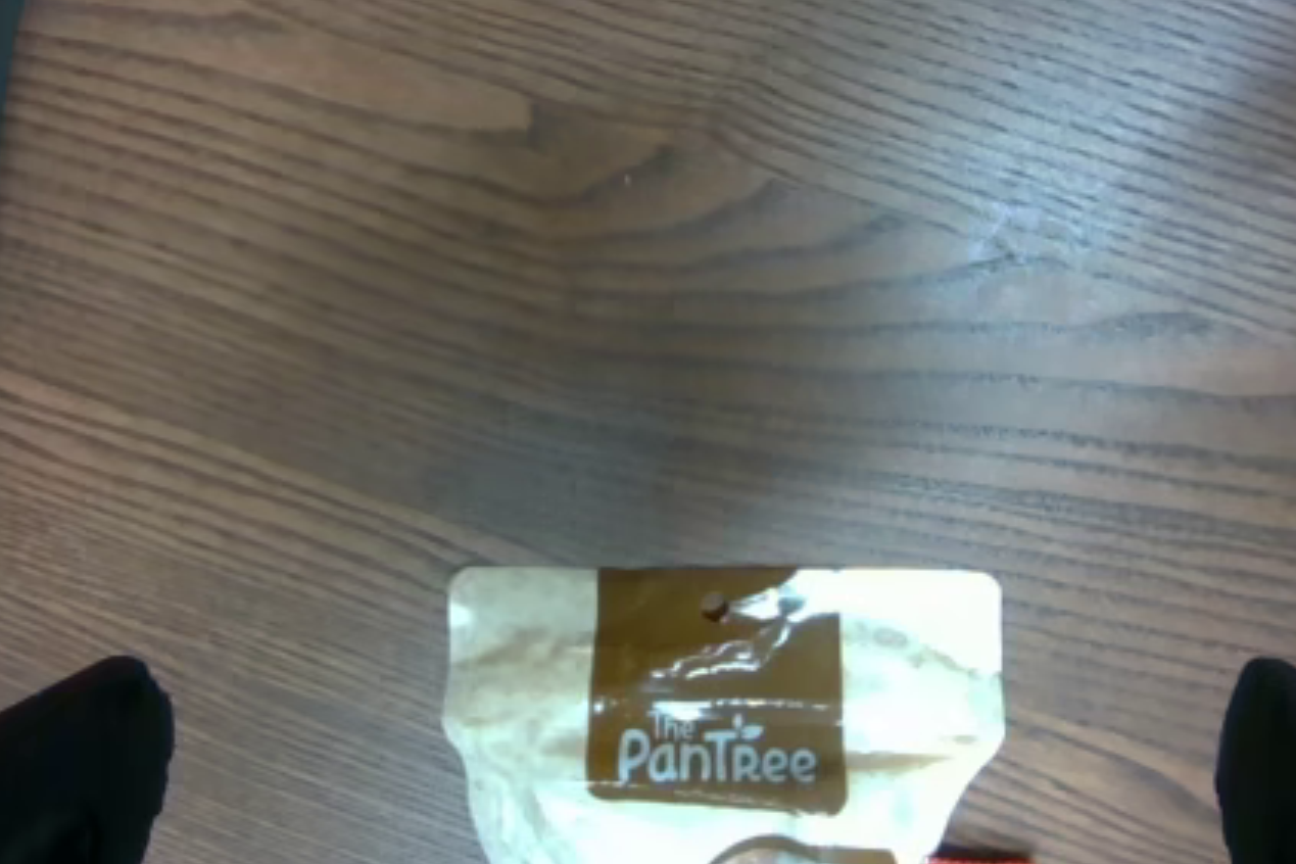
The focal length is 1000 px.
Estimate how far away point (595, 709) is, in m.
0.274
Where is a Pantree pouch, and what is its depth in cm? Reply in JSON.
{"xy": [724, 724], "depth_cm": 27.1}
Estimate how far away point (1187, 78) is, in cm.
25.1
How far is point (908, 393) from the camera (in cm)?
27.2
